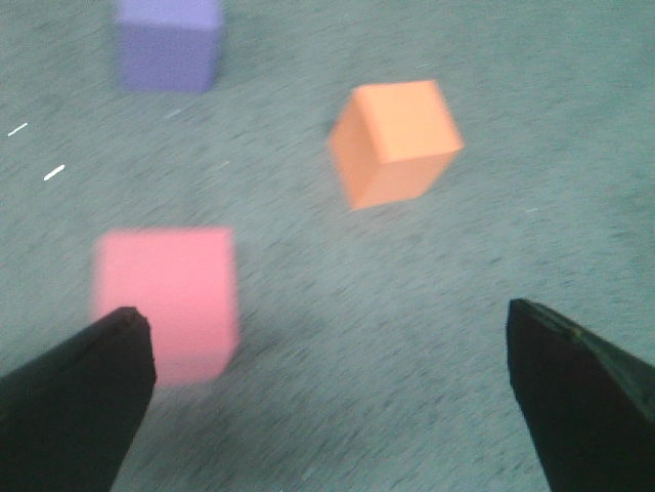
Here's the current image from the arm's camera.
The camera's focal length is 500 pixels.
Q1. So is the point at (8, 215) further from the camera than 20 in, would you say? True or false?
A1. false

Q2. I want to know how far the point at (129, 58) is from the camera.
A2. Somewhere near 13.0 in.

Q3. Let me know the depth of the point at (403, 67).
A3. I'd say 17.8 in.

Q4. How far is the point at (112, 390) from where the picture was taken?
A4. Somewhere near 3.3 in.

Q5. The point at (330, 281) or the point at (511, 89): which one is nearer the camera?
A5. The point at (330, 281) is nearer the lens.

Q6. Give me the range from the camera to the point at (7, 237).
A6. Its depth is about 11.2 in.

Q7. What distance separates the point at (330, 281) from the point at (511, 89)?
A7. roughly 11.1 in

